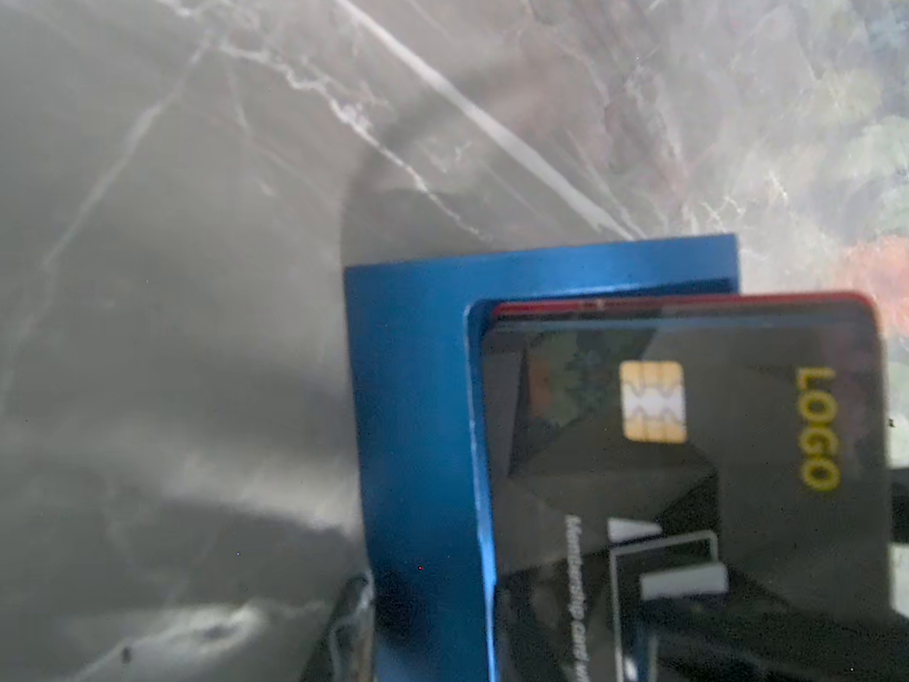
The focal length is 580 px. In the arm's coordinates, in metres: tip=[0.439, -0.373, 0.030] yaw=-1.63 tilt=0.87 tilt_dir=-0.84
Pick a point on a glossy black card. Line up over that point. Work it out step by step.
Glossy black card: pixel (687, 471)
Spot straight below the gripper: (444, 603)
Error right in the image ≈ 0.014 m
Error up in the image ≈ 0.024 m
Image right, in the arm's axes = (cos(yaw), sin(yaw)) = (cos(-1.63), sin(-1.63)) = (-0.059, -0.998)
Image up, in the arm's axes = (-sin(yaw), cos(yaw)) = (0.998, -0.059)
Move = error right × image right + error up × image up = 0.014 × (-0.059, -0.998) + 0.024 × (0.998, -0.059) = (0.023, -0.015) m
New position = tip + move = (0.439, -0.373) + (0.023, -0.015) = (0.462, -0.388) m
Length of the move = √(0.023² + (-0.015)²) = 0.027 m
Lined up already (within 0.02 m)? 0.027 ≥ 0.02, so no
